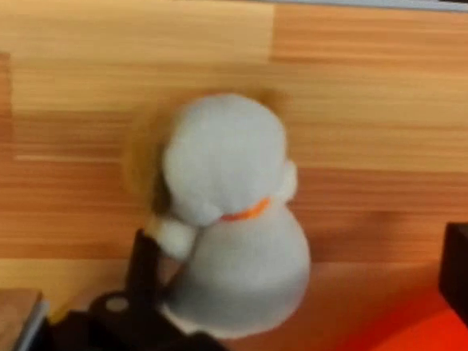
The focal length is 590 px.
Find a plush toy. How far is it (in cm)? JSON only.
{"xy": [210, 168], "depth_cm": 14.6}
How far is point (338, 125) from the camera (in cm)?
17.0
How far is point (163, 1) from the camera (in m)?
0.153
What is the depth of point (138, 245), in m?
0.146
